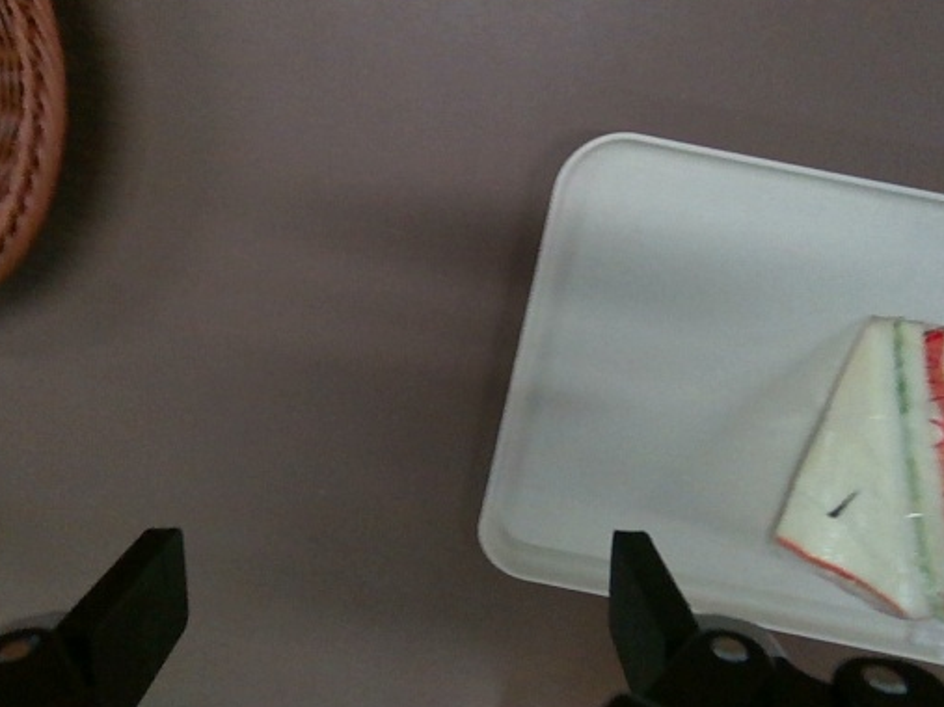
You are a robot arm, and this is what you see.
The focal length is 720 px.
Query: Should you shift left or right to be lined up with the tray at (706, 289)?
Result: right
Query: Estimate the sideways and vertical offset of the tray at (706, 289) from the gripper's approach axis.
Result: right by 14.4 cm and up by 2.6 cm
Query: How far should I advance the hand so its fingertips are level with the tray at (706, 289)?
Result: 22.3 cm
